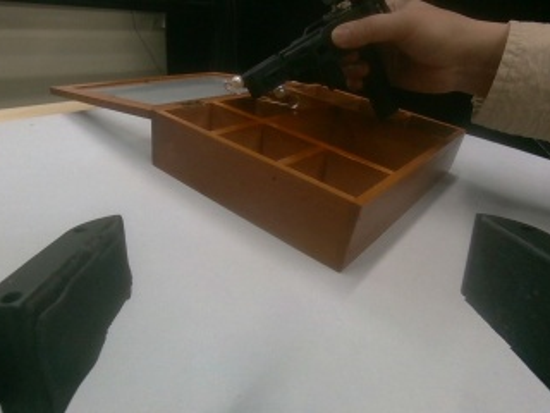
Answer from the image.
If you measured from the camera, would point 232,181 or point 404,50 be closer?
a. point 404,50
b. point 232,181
b.

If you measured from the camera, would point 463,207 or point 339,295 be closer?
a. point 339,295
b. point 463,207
a.

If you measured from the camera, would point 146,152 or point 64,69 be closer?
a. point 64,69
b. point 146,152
b.

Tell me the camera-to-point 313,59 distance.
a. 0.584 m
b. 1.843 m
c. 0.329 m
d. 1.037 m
c.

